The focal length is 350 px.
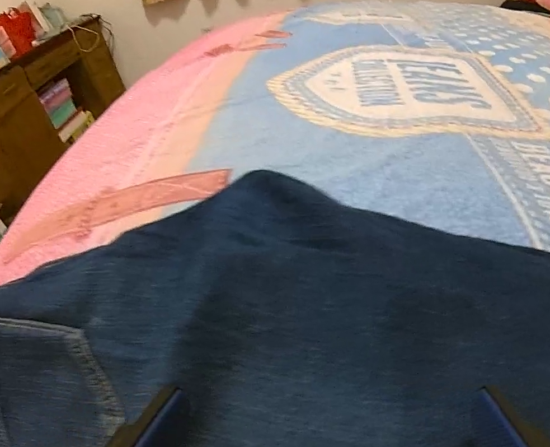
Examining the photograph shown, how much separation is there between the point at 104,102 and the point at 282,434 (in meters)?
2.130

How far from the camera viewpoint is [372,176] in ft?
0.785

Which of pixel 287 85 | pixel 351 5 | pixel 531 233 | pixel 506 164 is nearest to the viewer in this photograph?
pixel 531 233

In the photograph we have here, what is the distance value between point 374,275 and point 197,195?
0.491ft

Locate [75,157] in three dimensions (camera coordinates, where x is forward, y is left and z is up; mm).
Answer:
(395, 264, 98)

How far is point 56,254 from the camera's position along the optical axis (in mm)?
240

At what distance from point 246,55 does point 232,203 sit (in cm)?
44.5

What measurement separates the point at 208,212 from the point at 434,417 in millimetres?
158

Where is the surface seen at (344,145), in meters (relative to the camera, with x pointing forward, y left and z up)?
(0.281, -0.057, 0.067)

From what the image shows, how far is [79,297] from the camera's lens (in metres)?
0.161

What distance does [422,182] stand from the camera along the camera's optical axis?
0.735 ft

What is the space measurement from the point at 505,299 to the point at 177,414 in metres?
0.155

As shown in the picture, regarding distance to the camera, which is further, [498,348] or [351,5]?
[351,5]

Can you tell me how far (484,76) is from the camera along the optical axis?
0.380 m

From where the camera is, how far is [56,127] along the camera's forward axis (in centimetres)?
146.4

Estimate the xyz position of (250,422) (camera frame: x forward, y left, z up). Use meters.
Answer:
(0.125, 0.012, -0.081)

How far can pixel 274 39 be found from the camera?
0.625m

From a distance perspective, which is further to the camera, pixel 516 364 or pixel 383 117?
pixel 383 117

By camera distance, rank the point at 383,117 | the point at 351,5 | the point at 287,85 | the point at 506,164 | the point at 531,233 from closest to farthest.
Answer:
the point at 531,233 → the point at 506,164 → the point at 383,117 → the point at 287,85 → the point at 351,5

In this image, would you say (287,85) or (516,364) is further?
(287,85)

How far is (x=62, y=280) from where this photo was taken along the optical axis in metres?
0.172

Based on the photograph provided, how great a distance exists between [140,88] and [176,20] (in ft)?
5.354

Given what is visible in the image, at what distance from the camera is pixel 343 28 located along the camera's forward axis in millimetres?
639
